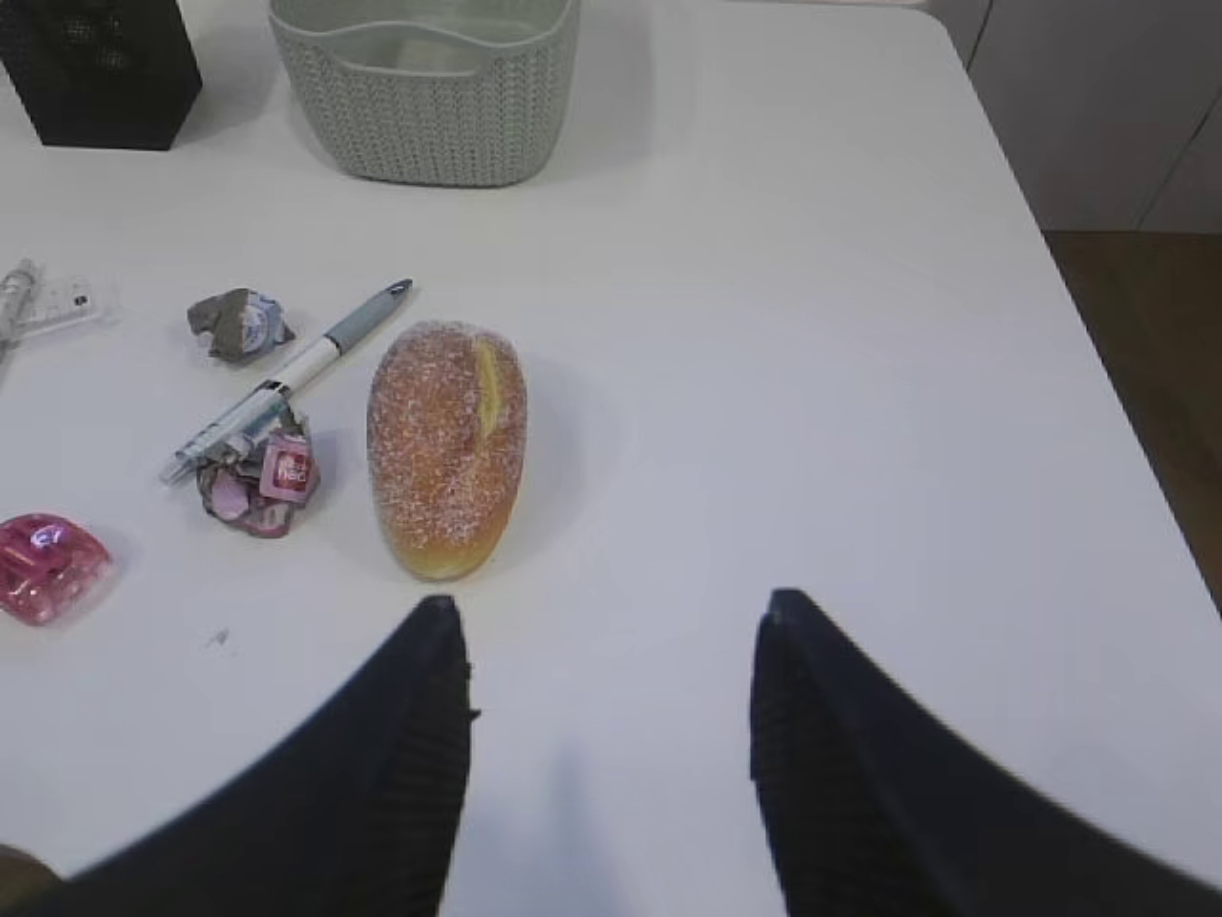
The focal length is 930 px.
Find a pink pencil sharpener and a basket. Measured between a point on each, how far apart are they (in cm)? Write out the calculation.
Pink pencil sharpener: at (52, 564), depth ≈ 34.9 cm
Basket: at (417, 90), depth ≈ 46.4 cm
Offset across the image ≈ 24.2 cm
Depth offset = 46.4 − 34.9 = 11.5 cm
Distance = √(offset across the image² + depth offset²) = √(24.2² + 11.5²) = 26.8 cm
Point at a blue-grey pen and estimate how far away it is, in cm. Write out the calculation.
Position in the image: (252, 415)
Edges: (166, 483), (410, 287)
Apparent size = √((410 − 166)² + (483 − 287)²) = 313 px
Physical size ≈ 14.5 cm
Depth = focal length × physical size ÷ apparent size = 930 × 14.5 ÷ 313 = 43.1 cm
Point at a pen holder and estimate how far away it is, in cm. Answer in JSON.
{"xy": [104, 71], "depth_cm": 49.9}
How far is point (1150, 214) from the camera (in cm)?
165.3
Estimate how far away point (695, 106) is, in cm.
58.8
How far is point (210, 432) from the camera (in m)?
0.399
